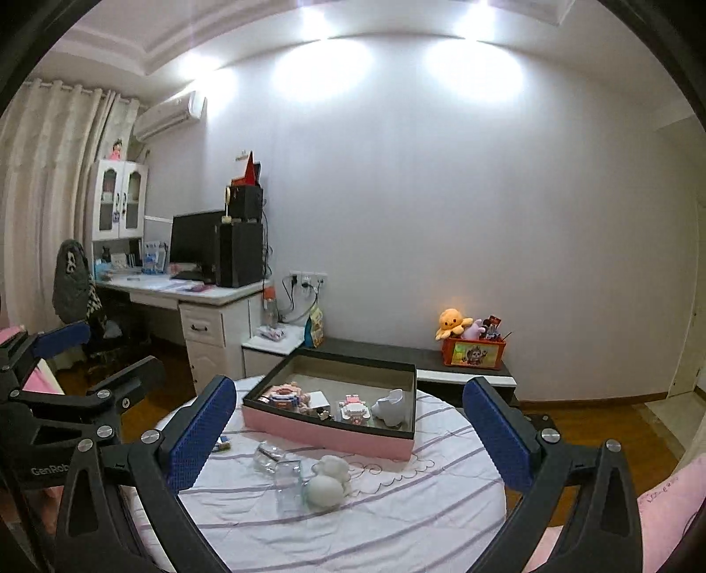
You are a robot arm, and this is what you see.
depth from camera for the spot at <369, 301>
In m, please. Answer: The spot at <369, 301> sits about 1.540 m away.
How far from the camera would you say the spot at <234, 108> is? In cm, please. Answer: It's roughly 148.0 cm from the lens.
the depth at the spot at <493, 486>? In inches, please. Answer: Around 10.7 in.
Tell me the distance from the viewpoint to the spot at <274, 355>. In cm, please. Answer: About 131.9 cm.
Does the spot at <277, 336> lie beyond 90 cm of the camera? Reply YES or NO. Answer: YES
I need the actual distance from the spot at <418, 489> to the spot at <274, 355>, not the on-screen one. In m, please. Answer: The distance is about 1.131 m.
